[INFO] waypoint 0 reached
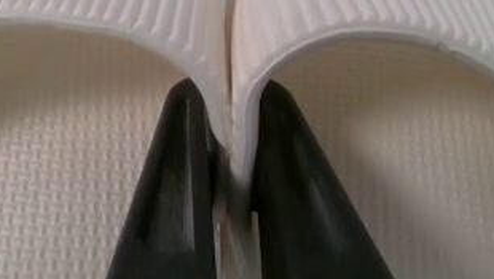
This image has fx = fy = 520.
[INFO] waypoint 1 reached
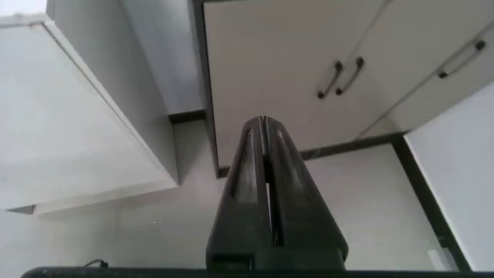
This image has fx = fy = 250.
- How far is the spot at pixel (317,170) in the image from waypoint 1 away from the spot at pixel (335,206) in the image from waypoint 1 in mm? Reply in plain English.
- The real-world distance between the spot at pixel (317,170) in the image from waypoint 1 and the spot at pixel (335,206) in the image from waypoint 1 is approximately 189 mm.
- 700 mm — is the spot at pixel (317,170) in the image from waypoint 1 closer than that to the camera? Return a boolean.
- False
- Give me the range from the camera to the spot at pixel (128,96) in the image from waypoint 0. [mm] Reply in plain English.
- The camera sees the spot at pixel (128,96) in the image from waypoint 0 at a depth of 201 mm.
